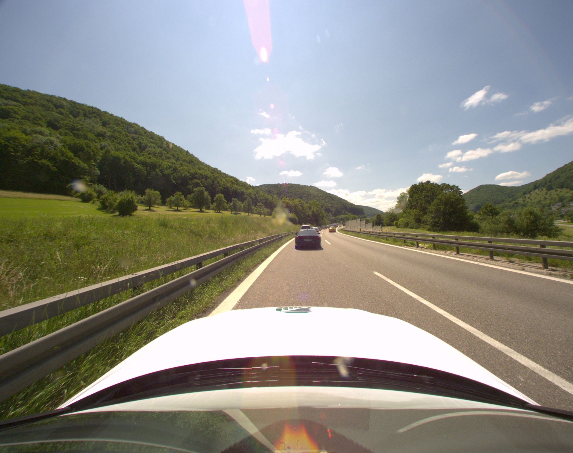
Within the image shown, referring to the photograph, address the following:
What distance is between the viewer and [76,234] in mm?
7649

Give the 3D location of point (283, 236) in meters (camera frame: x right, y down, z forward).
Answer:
(-0.73, 1.20, 23.33)

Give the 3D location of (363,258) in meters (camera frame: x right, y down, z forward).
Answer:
(3.48, 1.57, 10.25)

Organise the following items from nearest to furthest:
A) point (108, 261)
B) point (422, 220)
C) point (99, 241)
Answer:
point (108, 261) < point (99, 241) < point (422, 220)

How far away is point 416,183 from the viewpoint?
2973 inches

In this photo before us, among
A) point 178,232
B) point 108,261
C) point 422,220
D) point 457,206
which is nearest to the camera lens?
point 108,261

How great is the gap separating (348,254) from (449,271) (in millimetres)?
5278

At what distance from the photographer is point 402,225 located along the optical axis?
237 ft

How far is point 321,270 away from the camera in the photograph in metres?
7.55

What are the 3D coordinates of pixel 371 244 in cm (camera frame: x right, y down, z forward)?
(661, 159, 1757)

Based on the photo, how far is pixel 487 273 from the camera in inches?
261

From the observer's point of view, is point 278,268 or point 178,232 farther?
point 178,232

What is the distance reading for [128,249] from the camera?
25.5ft

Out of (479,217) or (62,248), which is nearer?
(62,248)

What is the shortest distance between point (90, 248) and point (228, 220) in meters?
18.7

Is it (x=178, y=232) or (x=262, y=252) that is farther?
(x=178, y=232)

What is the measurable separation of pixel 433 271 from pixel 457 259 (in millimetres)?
3423

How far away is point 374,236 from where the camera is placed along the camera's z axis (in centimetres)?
2355

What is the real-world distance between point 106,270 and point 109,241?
8.40 ft

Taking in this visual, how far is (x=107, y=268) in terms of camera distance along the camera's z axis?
670cm

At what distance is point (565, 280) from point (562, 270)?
1.59 metres

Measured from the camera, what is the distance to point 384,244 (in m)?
17.2

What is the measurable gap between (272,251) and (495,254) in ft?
37.1
